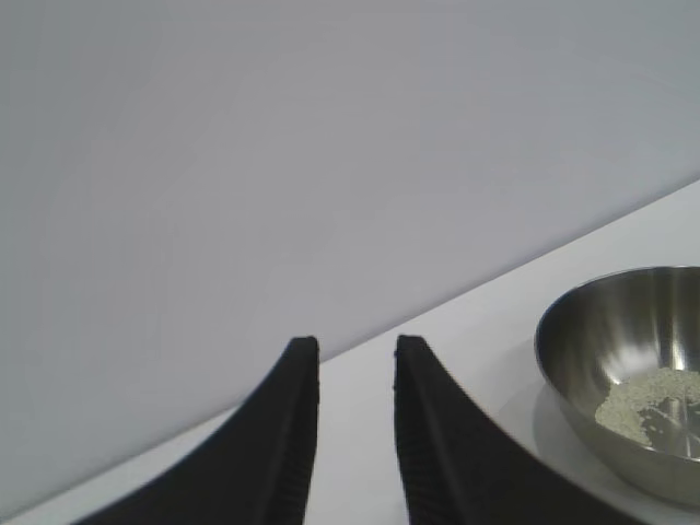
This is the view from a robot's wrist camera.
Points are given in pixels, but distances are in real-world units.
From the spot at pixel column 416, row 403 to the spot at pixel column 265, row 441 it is 33 mm.
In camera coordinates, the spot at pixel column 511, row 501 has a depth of 65 mm.
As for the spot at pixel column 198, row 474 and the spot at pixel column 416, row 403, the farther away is the spot at pixel column 416, row 403.
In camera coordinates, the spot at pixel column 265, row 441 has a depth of 80 mm.
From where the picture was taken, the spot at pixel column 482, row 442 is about 81 mm away.
